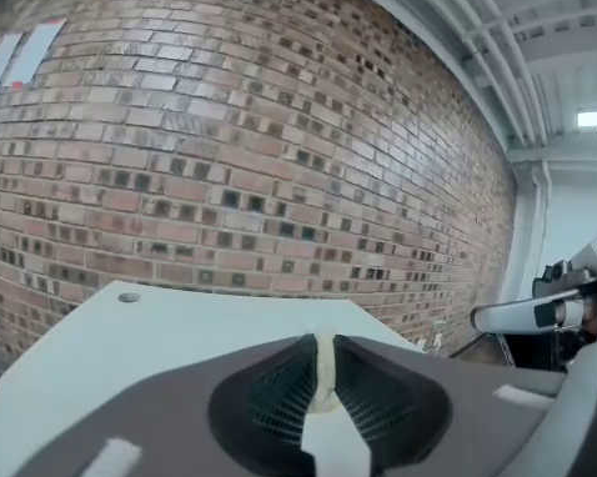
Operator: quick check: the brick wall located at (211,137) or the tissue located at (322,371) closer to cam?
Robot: the tissue
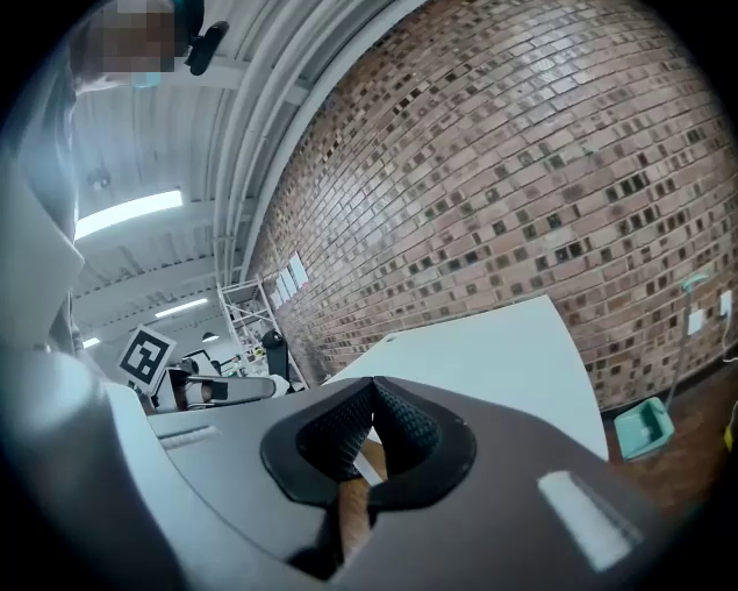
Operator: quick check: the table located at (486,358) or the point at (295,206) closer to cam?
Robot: the table located at (486,358)
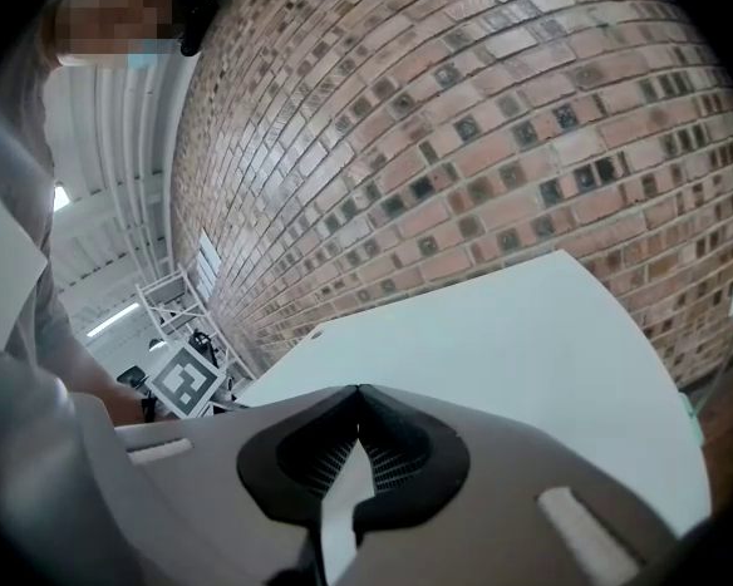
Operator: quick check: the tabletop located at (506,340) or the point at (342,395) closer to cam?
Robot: the point at (342,395)
